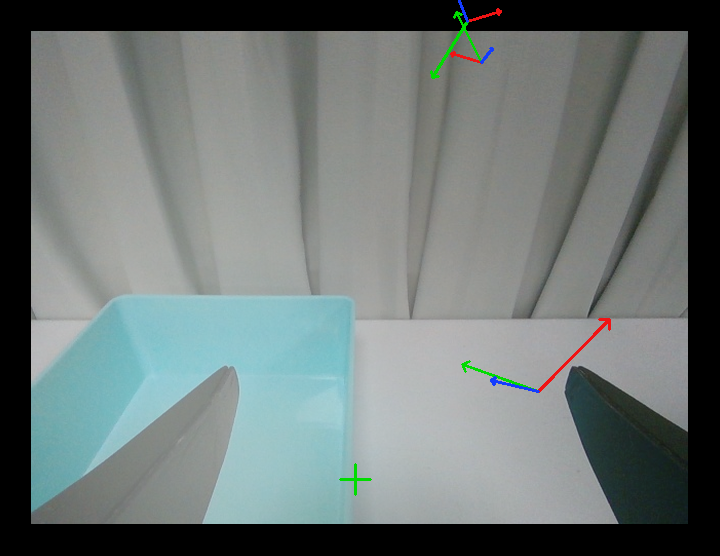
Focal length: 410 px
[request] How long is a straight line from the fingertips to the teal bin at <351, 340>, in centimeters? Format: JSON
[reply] {"value_cm": 24.7}
